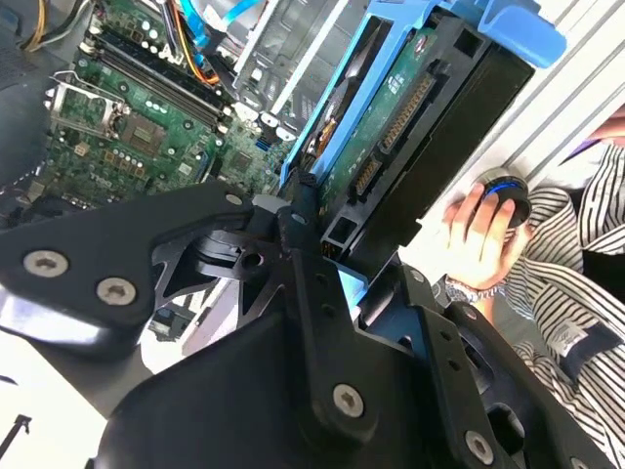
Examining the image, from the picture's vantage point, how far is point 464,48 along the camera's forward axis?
0.308ft

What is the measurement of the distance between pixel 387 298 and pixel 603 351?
70.0cm

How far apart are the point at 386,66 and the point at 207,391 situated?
0.106m

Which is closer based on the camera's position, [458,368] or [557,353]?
[458,368]

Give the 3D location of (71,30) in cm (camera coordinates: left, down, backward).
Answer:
(23.8, -20.2, -38.2)

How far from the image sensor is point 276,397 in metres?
0.067

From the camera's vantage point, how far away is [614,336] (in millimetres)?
625

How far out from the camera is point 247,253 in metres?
0.109

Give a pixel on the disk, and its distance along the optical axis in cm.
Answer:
[391, 117], 10.8 cm

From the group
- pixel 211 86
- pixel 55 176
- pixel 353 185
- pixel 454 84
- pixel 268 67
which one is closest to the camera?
pixel 454 84

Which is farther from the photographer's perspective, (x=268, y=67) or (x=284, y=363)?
(x=268, y=67)

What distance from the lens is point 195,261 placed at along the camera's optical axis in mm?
105

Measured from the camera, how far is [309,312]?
0.078 metres

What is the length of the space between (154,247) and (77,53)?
418mm

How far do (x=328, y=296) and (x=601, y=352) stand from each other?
2.431 feet

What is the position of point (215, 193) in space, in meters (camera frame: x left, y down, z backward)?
(0.026, -0.011, -0.108)

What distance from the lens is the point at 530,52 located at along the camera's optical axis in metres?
0.089

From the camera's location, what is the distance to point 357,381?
2.70 inches
